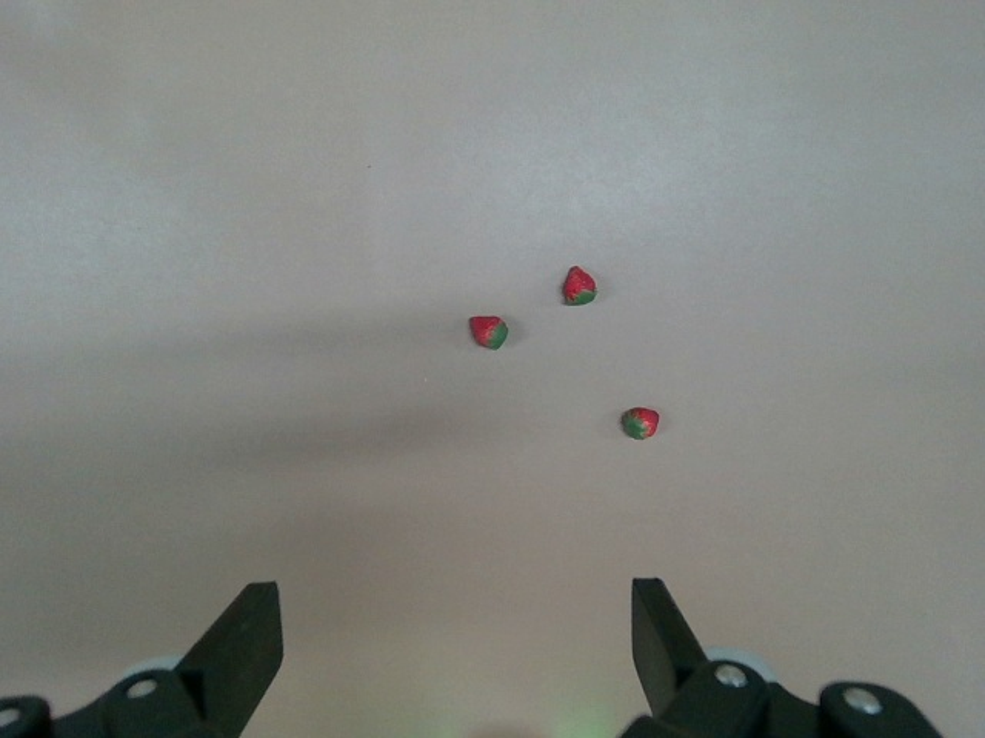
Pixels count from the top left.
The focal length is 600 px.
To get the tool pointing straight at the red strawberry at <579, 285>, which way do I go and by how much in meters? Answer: Relative to where the gripper currently aims, the red strawberry at <579, 285> lies 0.095 meters to the right and 0.094 meters up.
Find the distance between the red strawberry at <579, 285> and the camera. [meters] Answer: In camera coordinates, the red strawberry at <579, 285> has a depth of 0.577 meters.
